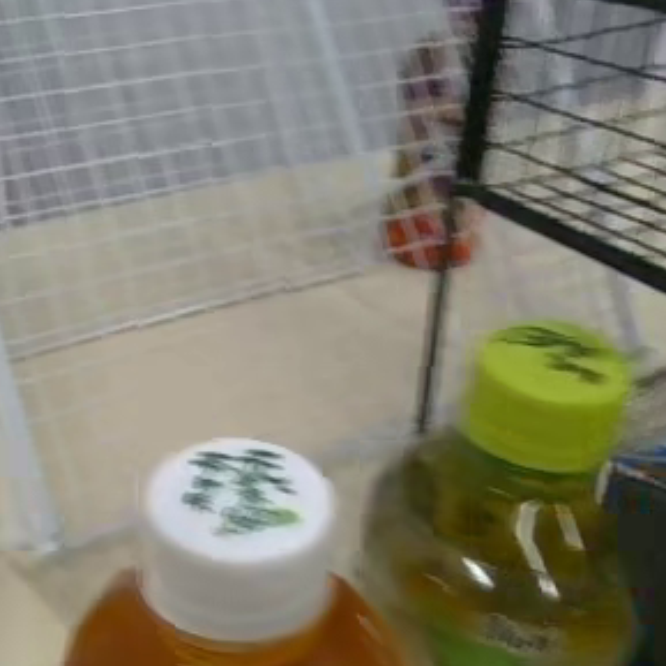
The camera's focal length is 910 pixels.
(1) Which has fewer pixel columns between it and the image's left edge: the green tea bottle @ [492, 542] or the white cap @ [240, 512]?
Solution: the white cap
(2) Putting the white cap @ [240, 512] and the green tea bottle @ [492, 542] in a lunchbox without changing their sideways order in the image, on which side does the white cap @ [240, 512] end up: left or right?
Solution: left
